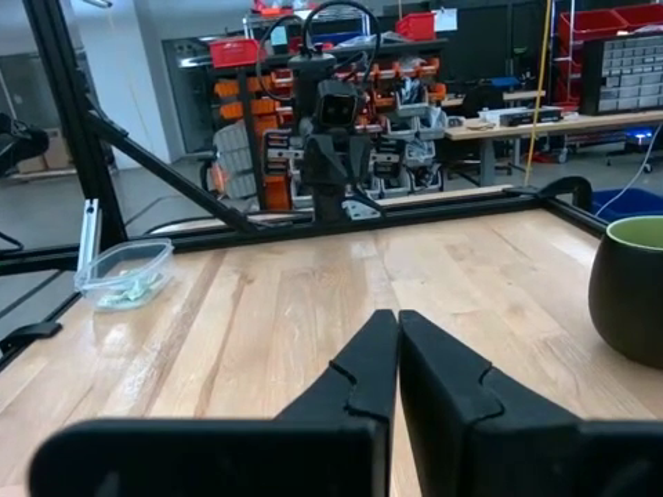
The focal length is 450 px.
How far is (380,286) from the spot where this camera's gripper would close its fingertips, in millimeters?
443

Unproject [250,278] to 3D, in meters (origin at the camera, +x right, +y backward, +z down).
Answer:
(-0.109, -0.614, 0.040)

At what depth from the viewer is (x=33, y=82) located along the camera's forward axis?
4.696 metres

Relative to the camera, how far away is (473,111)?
3076mm

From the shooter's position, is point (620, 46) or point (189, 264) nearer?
point (189, 264)

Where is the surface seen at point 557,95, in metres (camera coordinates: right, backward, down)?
(1.767, -3.433, -1.194)

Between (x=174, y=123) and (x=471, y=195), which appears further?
(x=174, y=123)

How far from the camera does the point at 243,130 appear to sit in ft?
8.142

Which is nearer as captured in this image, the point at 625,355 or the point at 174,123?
the point at 625,355

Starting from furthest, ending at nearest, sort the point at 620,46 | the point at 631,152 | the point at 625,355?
the point at 631,152
the point at 620,46
the point at 625,355

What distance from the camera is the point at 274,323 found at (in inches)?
19.22

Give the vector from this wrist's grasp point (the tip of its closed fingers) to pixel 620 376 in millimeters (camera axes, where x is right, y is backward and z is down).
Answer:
(218, -241, 84)

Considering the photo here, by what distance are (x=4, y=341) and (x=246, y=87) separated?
2086 mm

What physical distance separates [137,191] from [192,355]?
11.726ft

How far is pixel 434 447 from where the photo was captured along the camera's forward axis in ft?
0.239

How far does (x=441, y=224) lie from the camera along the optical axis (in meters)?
0.742

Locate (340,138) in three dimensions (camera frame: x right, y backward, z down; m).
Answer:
(0.011, -0.559, -0.137)

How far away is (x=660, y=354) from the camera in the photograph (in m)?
0.335

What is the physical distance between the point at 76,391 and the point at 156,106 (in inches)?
189.70

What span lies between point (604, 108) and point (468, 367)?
2580 mm

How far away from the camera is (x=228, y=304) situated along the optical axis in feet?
1.783

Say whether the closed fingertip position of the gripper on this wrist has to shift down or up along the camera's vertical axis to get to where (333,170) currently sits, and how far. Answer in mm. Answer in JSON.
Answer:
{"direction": "up", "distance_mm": 110}

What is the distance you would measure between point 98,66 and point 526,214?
16.342 ft

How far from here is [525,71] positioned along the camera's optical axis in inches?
139.52

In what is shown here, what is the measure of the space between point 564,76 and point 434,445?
13.061ft

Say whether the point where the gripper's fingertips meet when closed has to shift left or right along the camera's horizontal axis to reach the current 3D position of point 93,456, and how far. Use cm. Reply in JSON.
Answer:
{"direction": "left", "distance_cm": 3.3}

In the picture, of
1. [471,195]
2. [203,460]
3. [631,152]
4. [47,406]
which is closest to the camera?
[203,460]
